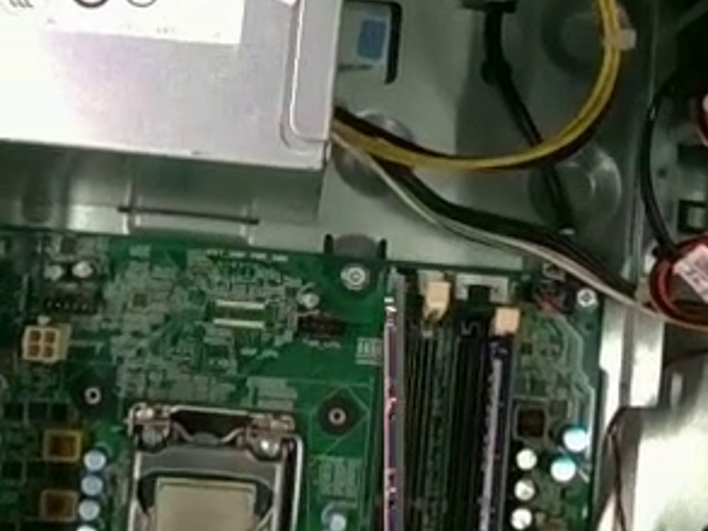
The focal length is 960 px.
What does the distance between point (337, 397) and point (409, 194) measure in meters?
0.07

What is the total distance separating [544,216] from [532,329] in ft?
0.12

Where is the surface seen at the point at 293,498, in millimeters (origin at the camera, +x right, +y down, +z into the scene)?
(-18, 70, 290)

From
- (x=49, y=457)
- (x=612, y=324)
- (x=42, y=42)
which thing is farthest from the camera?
(x=612, y=324)

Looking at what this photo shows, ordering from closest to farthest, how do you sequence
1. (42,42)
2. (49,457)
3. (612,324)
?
1. (42,42)
2. (49,457)
3. (612,324)

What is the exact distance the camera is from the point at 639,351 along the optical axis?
0.31 metres

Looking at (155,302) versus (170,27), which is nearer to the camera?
(170,27)

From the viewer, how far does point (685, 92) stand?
0.27m

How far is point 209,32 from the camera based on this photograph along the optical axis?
155mm

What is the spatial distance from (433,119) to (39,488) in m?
0.17

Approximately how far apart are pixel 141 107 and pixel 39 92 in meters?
0.02

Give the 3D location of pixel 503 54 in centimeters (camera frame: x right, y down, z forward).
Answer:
(4.9, -6.9, 31.2)

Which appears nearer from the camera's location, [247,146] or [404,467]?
[247,146]

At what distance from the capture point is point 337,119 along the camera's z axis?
11.14 inches

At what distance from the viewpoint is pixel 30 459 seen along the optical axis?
29.1 centimetres

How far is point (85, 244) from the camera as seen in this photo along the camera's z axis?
29.3 cm

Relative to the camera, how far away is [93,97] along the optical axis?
154 mm

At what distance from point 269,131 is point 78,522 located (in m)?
0.18

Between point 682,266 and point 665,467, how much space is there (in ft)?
0.35

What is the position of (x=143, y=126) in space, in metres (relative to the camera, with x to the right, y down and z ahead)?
(-0.034, -0.023, 0.155)

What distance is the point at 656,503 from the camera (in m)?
0.32

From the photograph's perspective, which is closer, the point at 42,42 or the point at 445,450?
the point at 42,42

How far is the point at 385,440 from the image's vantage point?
0.29 meters
